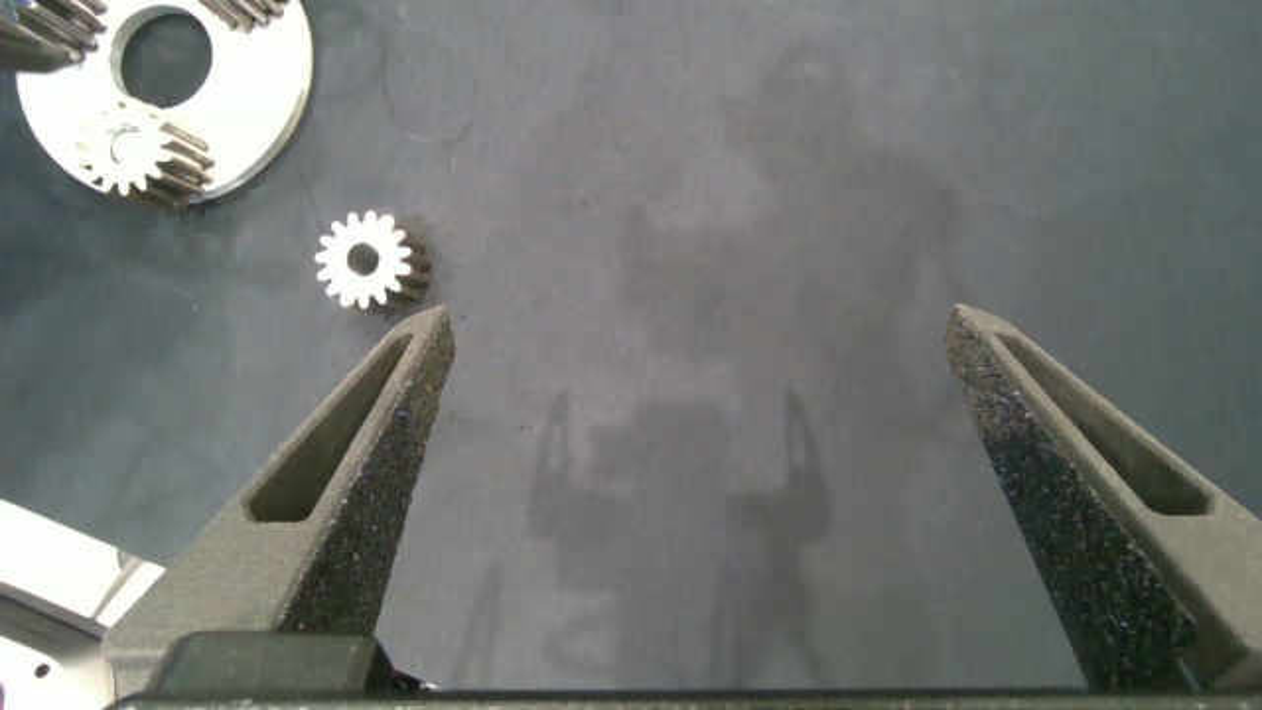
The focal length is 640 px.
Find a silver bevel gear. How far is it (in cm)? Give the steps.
Pixel: (142, 158)
Edges: (138, 194), (153, 109)
Apparent span = sqrt((153 - 138)**2 + (194 - 109)**2) = 86 px
Physical span ~ 4.1 cm
Distance = focal length * physical span / apparent span = 640 * 4.1 / 86 = 30.5 cm
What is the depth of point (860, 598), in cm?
28.4
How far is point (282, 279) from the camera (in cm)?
30.2
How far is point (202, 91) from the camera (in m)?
0.302
